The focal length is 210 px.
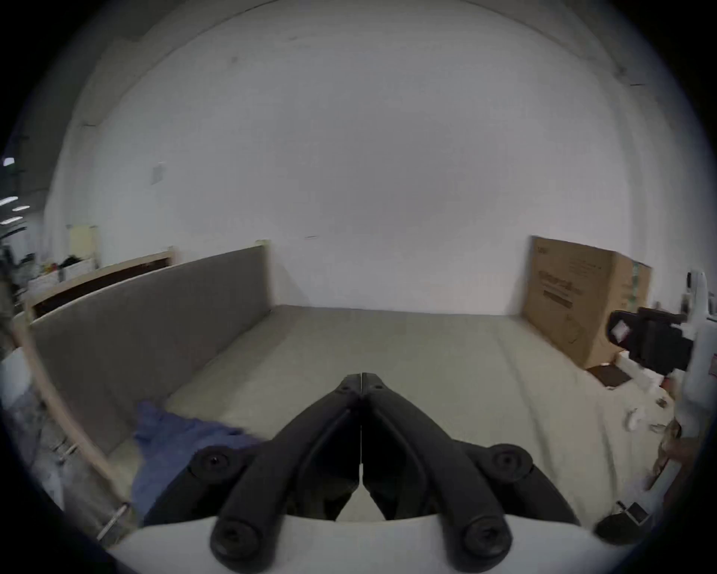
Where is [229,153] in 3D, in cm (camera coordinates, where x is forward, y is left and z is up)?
(95.6, 78.3, 81.5)

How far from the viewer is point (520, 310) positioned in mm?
1071

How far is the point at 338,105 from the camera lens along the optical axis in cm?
85.8

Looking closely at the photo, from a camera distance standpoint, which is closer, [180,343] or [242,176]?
[180,343]

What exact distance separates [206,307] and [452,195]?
1.200 metres

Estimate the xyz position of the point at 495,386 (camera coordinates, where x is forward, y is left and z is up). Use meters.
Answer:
(0.535, -0.433, -0.312)

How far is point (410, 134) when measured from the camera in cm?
88.1

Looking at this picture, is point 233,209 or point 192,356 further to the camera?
point 233,209

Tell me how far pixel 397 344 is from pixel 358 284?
431 millimetres

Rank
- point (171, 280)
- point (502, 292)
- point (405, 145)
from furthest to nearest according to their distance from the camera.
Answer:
point (502, 292) → point (405, 145) → point (171, 280)

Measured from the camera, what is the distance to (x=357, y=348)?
78.1cm

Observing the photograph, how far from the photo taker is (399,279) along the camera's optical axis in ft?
3.618

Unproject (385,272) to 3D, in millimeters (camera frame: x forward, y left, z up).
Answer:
(1102, -140, 79)

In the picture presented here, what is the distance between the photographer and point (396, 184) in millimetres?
968

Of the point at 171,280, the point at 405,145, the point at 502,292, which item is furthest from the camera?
the point at 502,292

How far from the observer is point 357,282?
44.55 inches

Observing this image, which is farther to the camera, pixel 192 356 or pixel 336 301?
pixel 336 301

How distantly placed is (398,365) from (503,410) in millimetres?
368

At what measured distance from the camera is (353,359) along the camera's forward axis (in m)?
0.708

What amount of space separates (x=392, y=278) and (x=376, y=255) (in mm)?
152

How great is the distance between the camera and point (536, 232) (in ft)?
3.065

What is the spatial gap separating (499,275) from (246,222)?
4.858ft

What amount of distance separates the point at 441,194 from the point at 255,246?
98.6 centimetres
